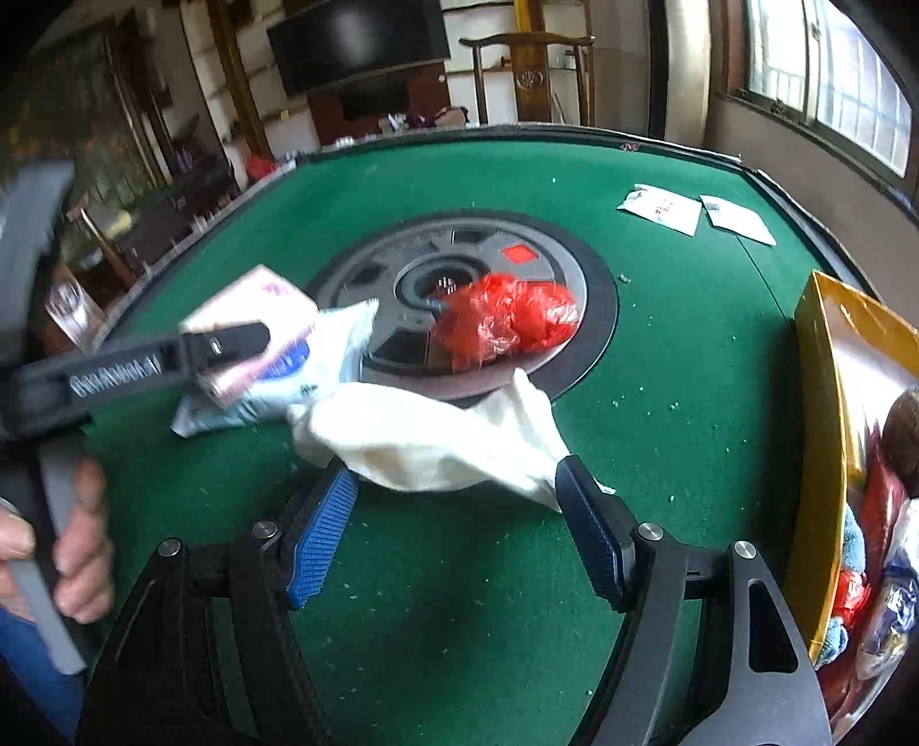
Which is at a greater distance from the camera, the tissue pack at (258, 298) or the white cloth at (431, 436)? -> My answer is the tissue pack.
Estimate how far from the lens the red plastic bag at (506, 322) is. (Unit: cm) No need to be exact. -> Somewhere near 16 centimeters.
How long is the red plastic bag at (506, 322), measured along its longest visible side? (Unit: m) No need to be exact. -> Looks like 0.07 meters.
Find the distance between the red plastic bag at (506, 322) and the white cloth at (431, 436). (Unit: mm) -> I'd say 66 millimeters.
